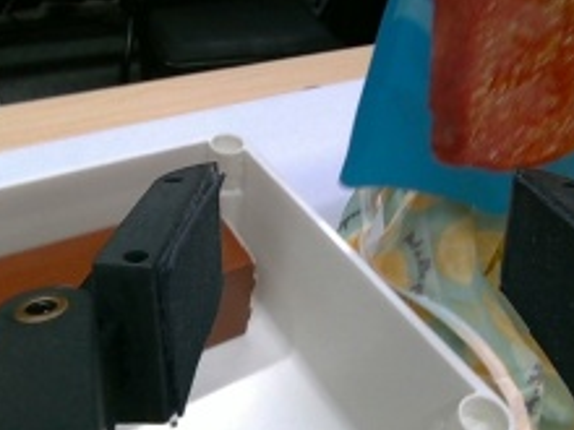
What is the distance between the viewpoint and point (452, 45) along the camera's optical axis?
169 mm

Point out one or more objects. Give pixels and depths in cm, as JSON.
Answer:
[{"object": "blue snack bag", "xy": [557, 40], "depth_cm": 16.7}]

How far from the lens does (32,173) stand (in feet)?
1.253

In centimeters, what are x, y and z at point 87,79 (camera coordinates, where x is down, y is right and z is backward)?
(-40.2, -58.6, -171.3)

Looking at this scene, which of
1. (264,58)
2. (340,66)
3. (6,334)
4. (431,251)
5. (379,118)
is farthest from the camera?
(264,58)

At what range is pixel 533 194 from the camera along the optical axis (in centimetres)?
9.4

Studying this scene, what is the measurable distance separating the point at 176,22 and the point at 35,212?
93.6cm

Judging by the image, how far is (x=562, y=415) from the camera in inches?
9.04

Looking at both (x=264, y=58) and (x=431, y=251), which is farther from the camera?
(x=264, y=58)

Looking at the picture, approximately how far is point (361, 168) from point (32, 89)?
1637 mm

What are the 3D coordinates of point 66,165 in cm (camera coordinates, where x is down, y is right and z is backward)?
(-3.3, -14.7, -39.2)

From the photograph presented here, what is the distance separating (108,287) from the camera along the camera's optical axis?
0.074m

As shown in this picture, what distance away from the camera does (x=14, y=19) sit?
1.877 meters

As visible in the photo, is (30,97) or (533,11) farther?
(30,97)

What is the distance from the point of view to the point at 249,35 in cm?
110.2

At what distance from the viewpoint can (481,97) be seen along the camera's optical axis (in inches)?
7.08

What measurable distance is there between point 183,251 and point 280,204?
0.184m
